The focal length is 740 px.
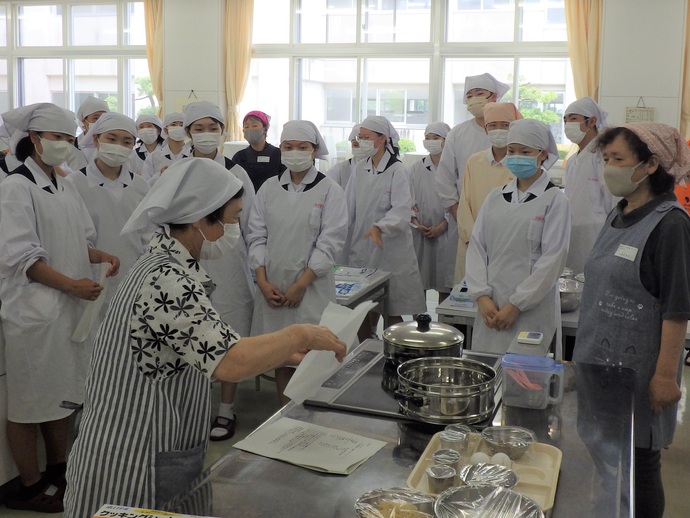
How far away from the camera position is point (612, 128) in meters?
2.24

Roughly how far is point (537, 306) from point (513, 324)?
0.12 meters

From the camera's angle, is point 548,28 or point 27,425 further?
point 548,28

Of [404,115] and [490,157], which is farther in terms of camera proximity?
[404,115]

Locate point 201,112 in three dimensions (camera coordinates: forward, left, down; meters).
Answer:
(3.79, 0.73, -0.75)

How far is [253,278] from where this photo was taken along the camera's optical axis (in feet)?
12.3

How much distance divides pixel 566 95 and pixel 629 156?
6813 millimetres

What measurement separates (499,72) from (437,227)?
15.0 feet

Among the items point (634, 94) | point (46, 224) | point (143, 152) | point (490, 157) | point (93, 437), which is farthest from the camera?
point (634, 94)

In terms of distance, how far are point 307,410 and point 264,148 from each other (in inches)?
143

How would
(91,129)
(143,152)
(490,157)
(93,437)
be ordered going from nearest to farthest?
(93,437), (91,129), (490,157), (143,152)

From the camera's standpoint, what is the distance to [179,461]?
1617 millimetres

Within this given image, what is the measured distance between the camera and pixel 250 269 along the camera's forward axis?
367cm

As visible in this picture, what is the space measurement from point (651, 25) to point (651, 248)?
6566mm

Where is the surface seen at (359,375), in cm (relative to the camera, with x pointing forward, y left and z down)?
(206, -4, 32)

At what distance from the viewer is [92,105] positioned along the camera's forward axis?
18.0 ft

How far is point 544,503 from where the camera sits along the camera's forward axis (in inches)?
53.0

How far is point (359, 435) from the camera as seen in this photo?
1.66m

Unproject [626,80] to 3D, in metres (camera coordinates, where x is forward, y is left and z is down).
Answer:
(7.84, -2.98, -1.89)

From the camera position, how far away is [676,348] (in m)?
2.05

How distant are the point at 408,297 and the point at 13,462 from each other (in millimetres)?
2337

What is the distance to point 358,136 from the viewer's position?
4.52 metres

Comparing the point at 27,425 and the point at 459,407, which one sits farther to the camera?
the point at 27,425
